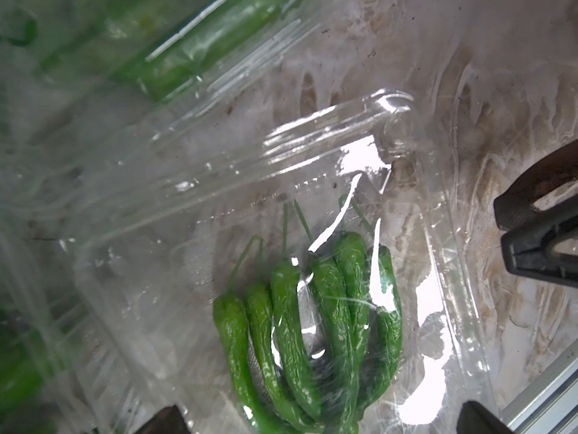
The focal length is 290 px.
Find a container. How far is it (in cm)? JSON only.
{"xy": [158, 242], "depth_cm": 14.6}
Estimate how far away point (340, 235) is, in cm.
16.8
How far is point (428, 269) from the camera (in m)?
0.186
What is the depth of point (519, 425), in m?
0.231
